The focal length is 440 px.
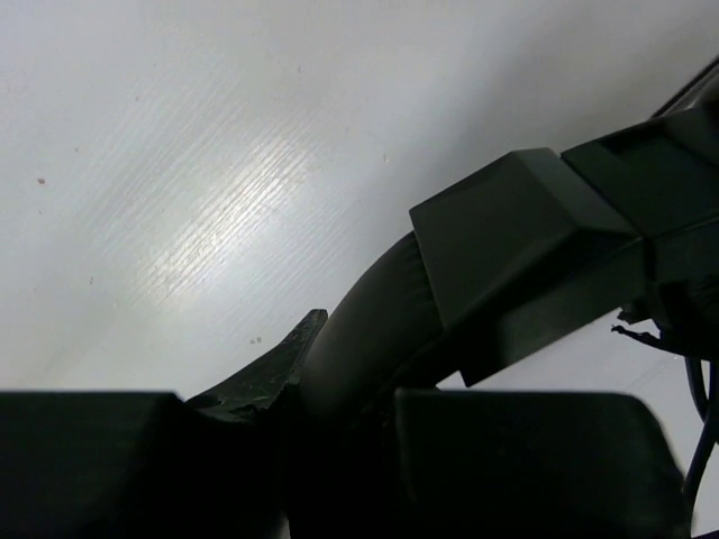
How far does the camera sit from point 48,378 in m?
0.339

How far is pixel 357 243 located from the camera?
1.044 ft

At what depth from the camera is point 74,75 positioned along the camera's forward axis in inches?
11.17

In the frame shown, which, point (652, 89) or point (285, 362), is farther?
point (652, 89)

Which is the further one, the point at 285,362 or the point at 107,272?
the point at 107,272

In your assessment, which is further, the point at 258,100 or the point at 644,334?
the point at 644,334

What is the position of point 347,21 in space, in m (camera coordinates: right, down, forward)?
(-0.008, -0.161, 0.280)

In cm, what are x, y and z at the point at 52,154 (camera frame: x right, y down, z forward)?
(-20.8, -8.1, 29.6)

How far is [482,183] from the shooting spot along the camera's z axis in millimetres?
75

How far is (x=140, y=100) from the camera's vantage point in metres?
0.289

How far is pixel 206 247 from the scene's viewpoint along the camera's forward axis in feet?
1.036

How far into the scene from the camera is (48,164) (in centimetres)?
29.8

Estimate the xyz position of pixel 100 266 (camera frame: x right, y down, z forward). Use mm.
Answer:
(-188, -5, 317)

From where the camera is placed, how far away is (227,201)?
30.8cm

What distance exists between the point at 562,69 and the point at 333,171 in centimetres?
16.7

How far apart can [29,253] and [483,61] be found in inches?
13.51

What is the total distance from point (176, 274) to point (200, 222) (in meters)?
0.043

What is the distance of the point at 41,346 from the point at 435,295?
0.372 metres

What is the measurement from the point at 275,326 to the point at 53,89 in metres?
0.216

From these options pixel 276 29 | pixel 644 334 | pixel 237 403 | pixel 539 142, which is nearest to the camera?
pixel 237 403

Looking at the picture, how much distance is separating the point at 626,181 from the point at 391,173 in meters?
0.249

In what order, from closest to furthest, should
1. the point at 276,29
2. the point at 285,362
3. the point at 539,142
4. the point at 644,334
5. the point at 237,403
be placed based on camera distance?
the point at 237,403, the point at 285,362, the point at 276,29, the point at 539,142, the point at 644,334

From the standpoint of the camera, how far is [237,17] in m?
0.278
